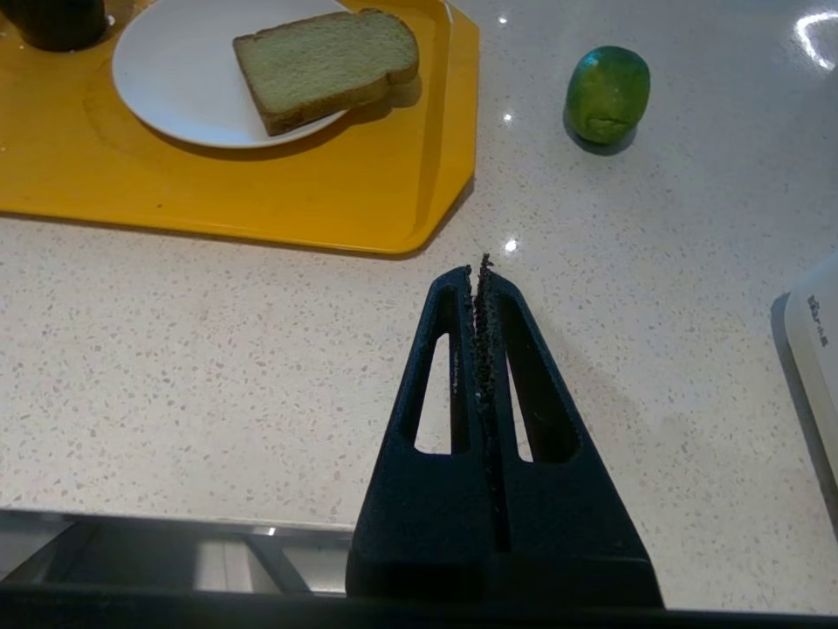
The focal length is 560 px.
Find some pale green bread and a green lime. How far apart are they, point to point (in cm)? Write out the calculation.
Pale green bread: at (326, 65), depth ≈ 42.4 cm
Green lime: at (607, 93), depth ≈ 41.8 cm
Difference across the image ≈ 21.2 cm
Depth difference = 42.4 - 41.8 = 0.6 cm
Distance = √(difference across the image² + depth difference²) = √(21.2² + 0.6²) = 21.2 cm
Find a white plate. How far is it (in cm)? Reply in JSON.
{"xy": [180, 79], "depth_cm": 43.8}
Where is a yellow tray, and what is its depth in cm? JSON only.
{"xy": [120, 187], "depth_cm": 39.4}
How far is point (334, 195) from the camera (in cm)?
40.8
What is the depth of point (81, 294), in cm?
35.3
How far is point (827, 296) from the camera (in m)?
0.335
